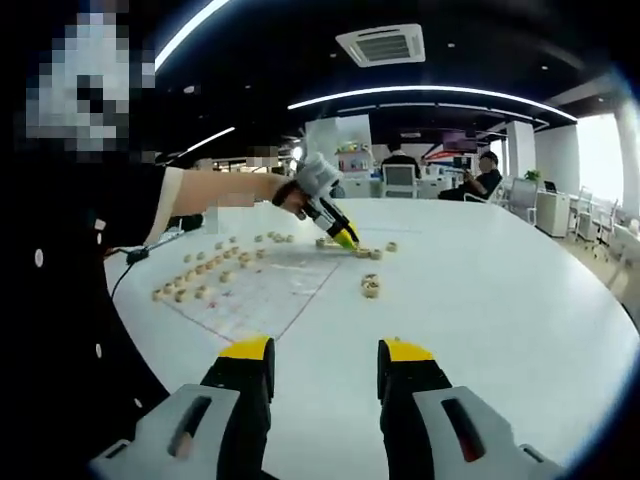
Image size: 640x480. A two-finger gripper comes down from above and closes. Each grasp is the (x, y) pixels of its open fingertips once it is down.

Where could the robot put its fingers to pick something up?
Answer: [[355, 288], [386, 286]]

